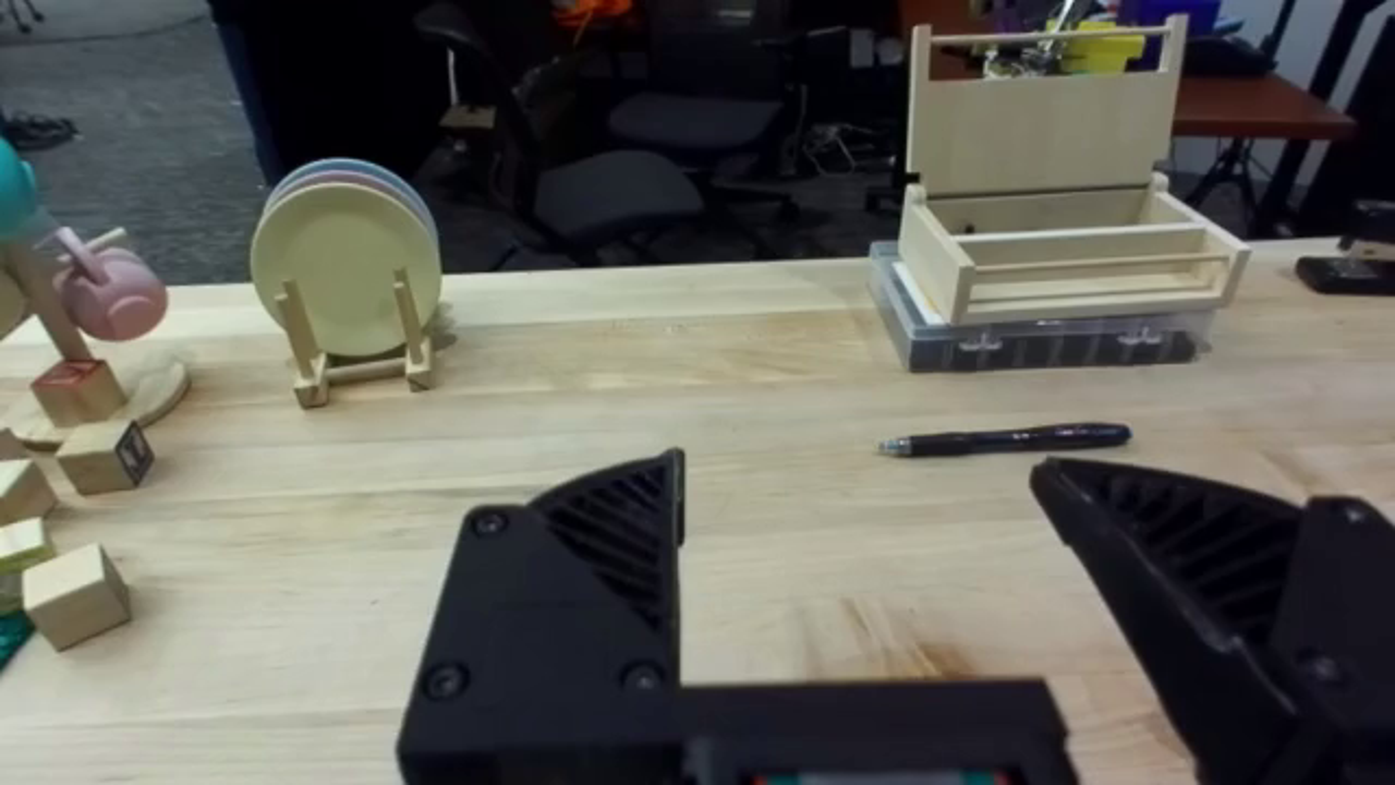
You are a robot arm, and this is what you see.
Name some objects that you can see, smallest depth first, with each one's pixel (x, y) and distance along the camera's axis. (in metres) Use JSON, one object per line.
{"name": "wooden block", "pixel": [73, 598], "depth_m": 0.346}
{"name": "wooden block", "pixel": [99, 459], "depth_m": 0.418}
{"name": "black pen", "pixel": [1069, 435], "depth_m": 0.435}
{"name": "pink toy cup", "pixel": [112, 295], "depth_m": 0.442}
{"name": "wooden block", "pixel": [70, 391], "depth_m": 0.447}
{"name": "wooden cup stand", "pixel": [144, 391], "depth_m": 0.487}
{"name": "round toy plate", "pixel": [153, 387], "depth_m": 0.491}
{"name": "wooden cup stand", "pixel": [314, 371], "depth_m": 0.495}
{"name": "round toy plate", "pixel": [343, 245], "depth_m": 0.502}
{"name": "wooden toolbox", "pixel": [1040, 197], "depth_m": 0.564}
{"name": "black stapler", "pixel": [1365, 267], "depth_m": 0.568}
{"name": "black office chair", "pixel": [578, 208], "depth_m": 1.682}
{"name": "black office chair", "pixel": [718, 90], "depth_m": 2.213}

